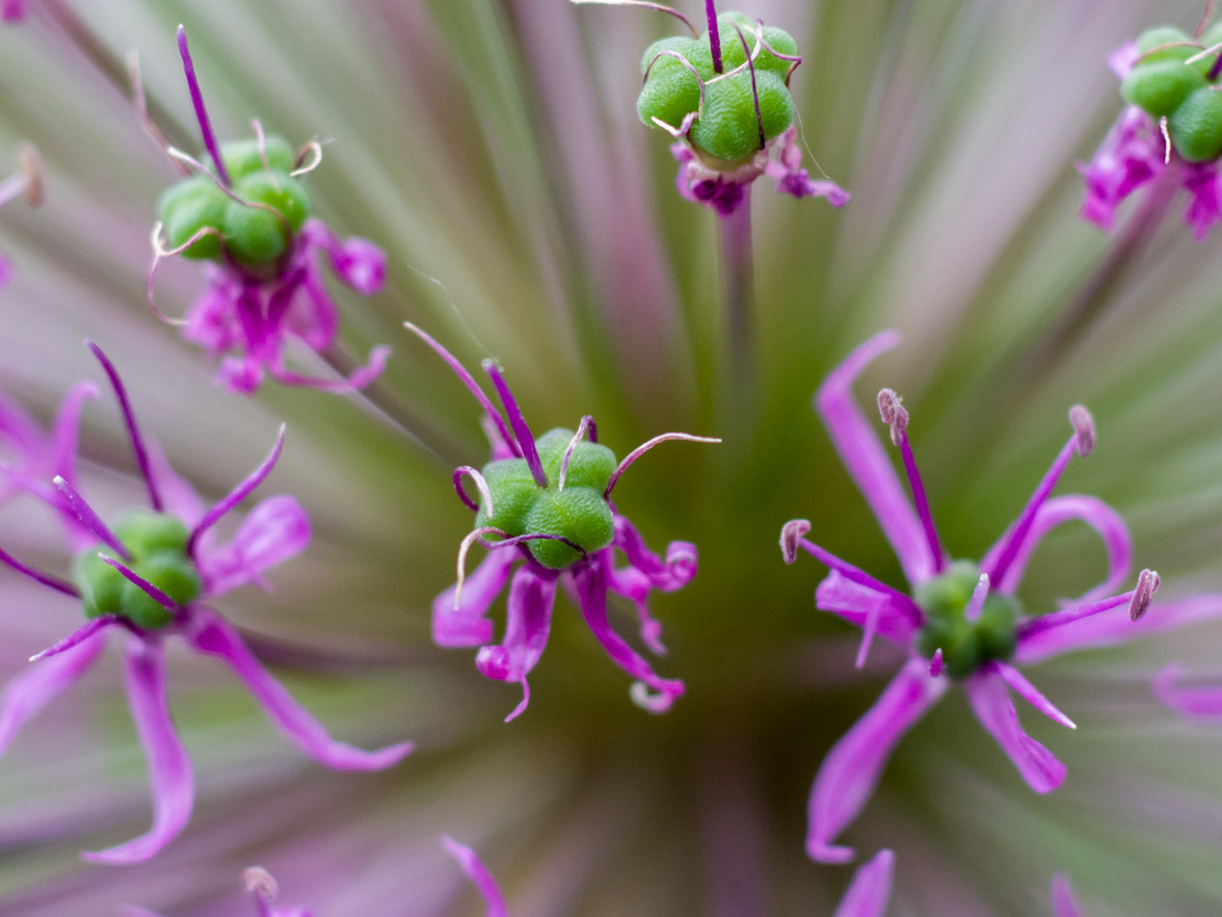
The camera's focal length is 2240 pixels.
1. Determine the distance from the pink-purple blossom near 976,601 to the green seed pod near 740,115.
Roughly 1.8 cm.
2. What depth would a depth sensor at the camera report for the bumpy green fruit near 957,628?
It's about 7.5 cm away.
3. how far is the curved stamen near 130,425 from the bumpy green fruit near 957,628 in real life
I get 2.9 cm.
